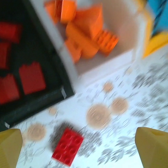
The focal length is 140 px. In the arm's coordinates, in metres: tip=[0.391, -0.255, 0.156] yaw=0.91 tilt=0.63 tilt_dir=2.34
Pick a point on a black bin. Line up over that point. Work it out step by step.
Black bin: pixel (33, 108)
Going straight down, the gripper lands at: (70, 118)
Offset right in the image: about -0.053 m
Offset up in the image: about 0.017 m
Image right, in the arm's axes = (cos(yaw), sin(yaw)) = (cos(0.91), sin(0.91)) = (0.614, 0.790)
Image up, in the arm's axes = (-sin(yaw), cos(yaw)) = (-0.790, 0.614)
Move = offset right * image right + offset up * image up = -0.053 * (0.614, 0.790) + 0.017 * (-0.790, 0.614) = (-0.046, -0.031) m
Goal = tip + move = (0.391, -0.255) + (-0.046, -0.031) = (0.345, -0.286) m
Length of the move = sqrt((-0.046)^2 + (-0.031)^2) = 0.055 m
Lined up before moving (within 0.02 m)? 0.055 >= 0.02, so no
